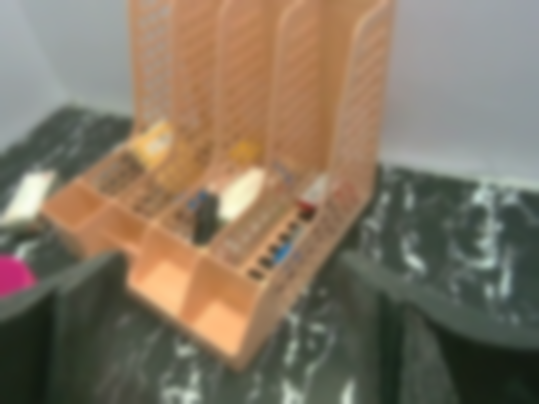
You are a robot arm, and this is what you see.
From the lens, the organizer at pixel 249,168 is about 59cm away.
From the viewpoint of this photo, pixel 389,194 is 59cm away.
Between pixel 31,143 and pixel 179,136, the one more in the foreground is pixel 179,136.
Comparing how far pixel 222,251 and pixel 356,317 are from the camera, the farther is pixel 222,251.
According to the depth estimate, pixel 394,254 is 51cm from the camera.
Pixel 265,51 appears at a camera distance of 53cm.
